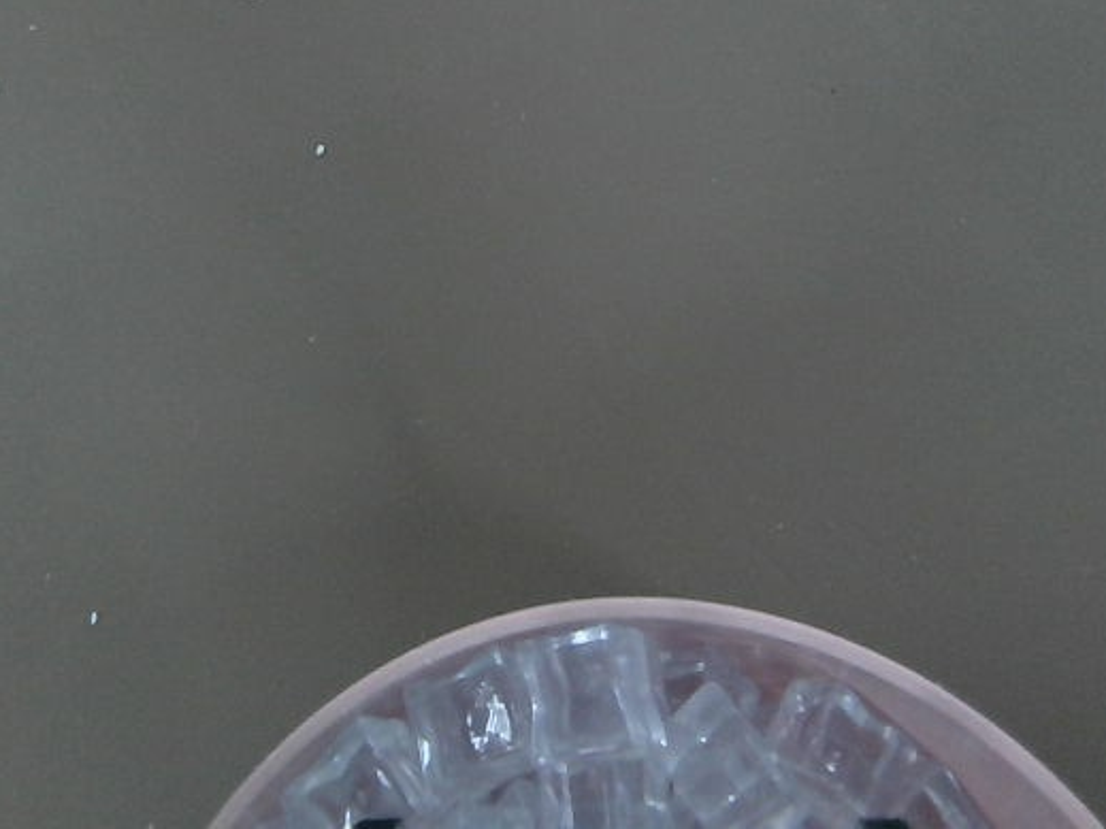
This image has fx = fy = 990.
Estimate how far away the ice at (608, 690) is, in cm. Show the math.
Actual size ≈ 2.2 cm
Endpoints: (536, 701), (650, 685)
Size in the image = √((650 − 536)² + (701 − 685)²) = 115 px
Depth = focal length × actual size ÷ size in the image = 990 × 2.2 ÷ 115 = 18.9 cm
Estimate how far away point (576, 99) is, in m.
0.31
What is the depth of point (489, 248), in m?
0.30
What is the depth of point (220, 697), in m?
0.28
